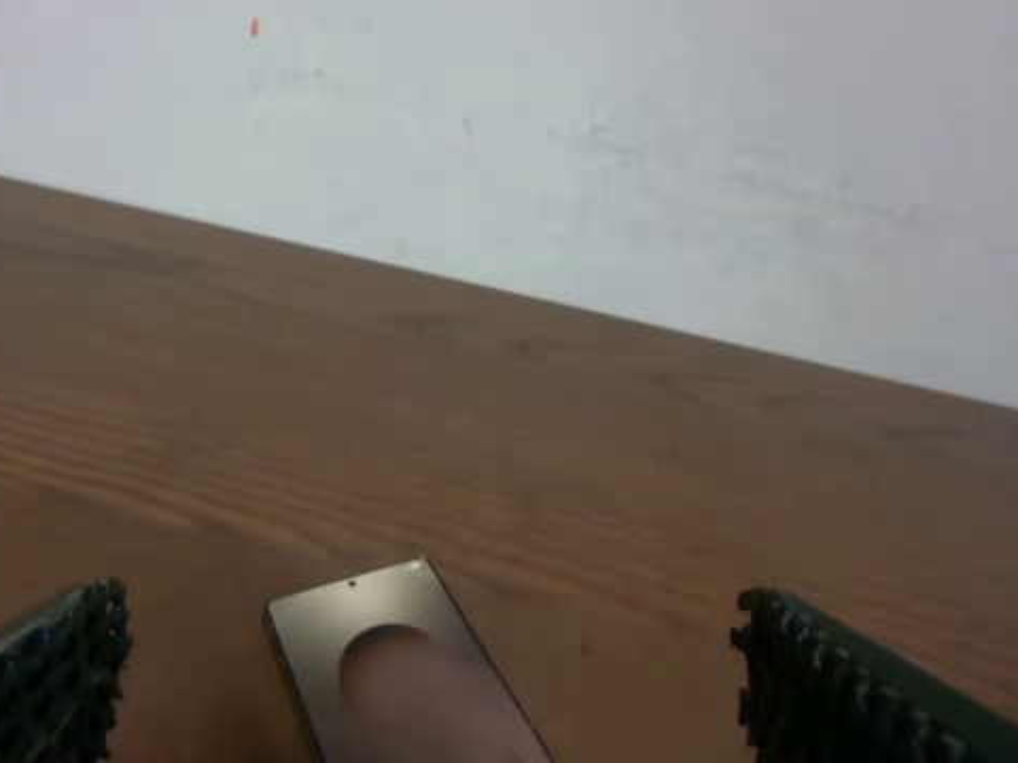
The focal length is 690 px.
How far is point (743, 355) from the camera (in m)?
0.62
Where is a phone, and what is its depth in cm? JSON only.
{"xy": [406, 700], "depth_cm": 25.9}
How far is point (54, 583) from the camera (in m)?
0.28
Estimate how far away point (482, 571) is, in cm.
33.2
